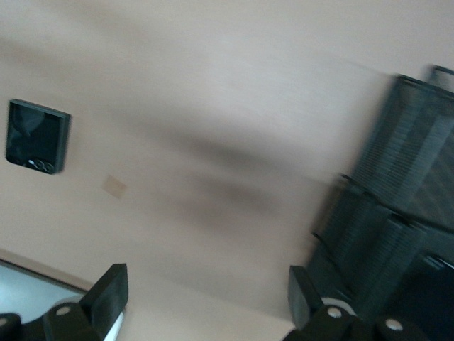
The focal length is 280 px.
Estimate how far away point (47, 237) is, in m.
0.400
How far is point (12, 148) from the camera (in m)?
0.362
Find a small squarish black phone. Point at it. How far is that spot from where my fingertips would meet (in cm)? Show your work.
Where the fingertips would meet: at (210, 271), depth ≈ 16.4 cm
Small squarish black phone: at (37, 136), depth ≈ 35.6 cm
Forward = object depth - fingertip depth = 35.6 - 16.4 = 19.2 cm
Right of the fingertips ≈ -23.9 cm
Down from the fingertips ≈ -10.6 cm
Distance = √(forward² + right² + down²) = √(19.2² + (-23.9)² + (-10.6)²) = 32.4 cm
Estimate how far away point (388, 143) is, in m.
0.275
